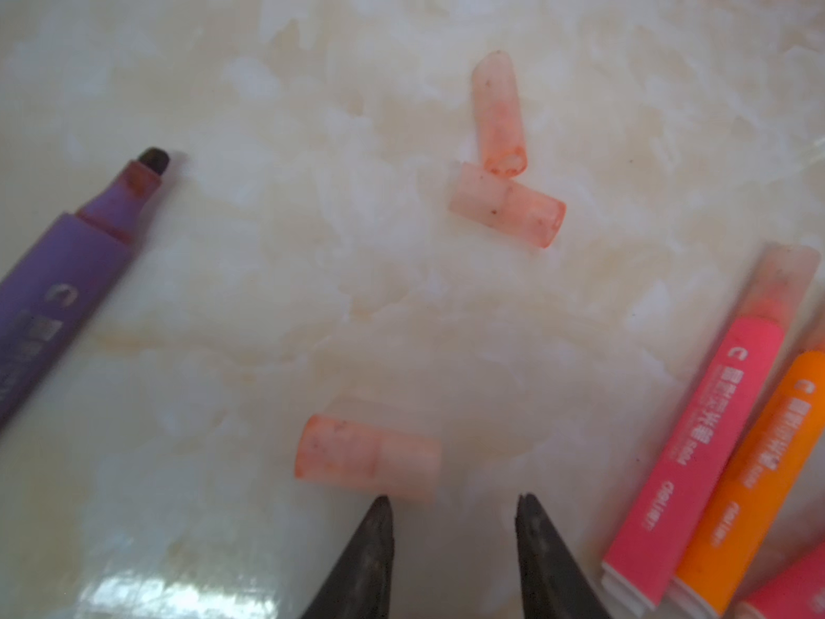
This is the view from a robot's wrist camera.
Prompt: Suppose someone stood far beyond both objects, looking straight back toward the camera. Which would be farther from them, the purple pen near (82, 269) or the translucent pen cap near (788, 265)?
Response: the purple pen

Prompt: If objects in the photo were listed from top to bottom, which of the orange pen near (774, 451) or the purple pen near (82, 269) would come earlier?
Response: the purple pen

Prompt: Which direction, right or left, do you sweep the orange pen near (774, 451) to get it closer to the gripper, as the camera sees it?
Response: left

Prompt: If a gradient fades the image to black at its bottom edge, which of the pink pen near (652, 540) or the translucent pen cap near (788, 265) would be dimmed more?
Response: the pink pen

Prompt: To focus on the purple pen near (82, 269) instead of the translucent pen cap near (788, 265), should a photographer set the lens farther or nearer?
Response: nearer

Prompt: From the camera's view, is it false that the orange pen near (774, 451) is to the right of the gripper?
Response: no

